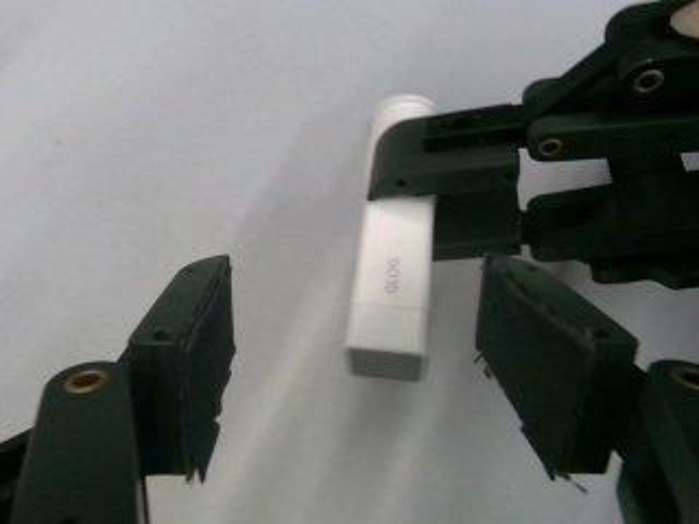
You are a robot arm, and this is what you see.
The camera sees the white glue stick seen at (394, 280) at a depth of 12 cm.
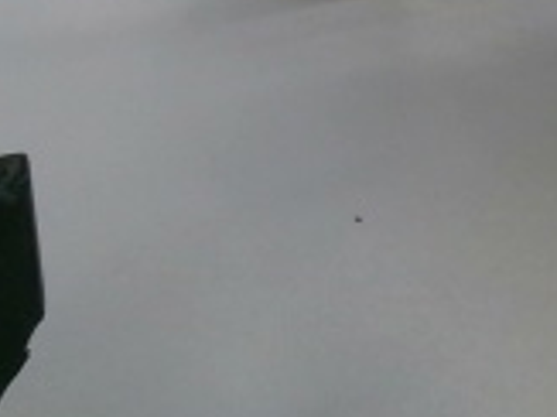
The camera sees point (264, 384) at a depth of 20 cm.
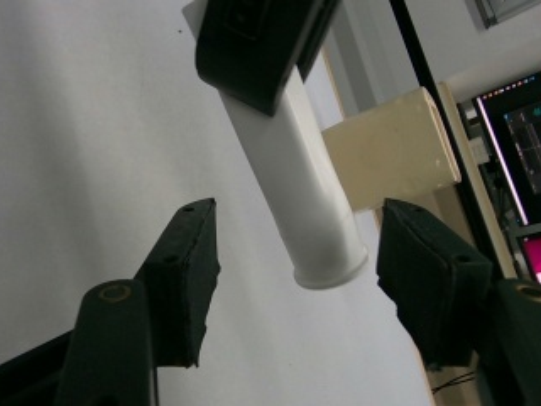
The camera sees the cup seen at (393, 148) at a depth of 30 cm.
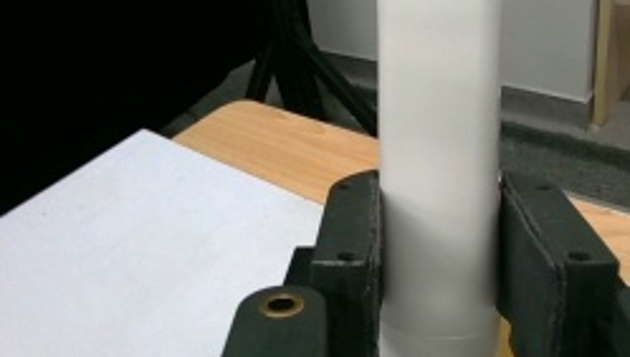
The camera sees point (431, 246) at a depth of 9 cm.
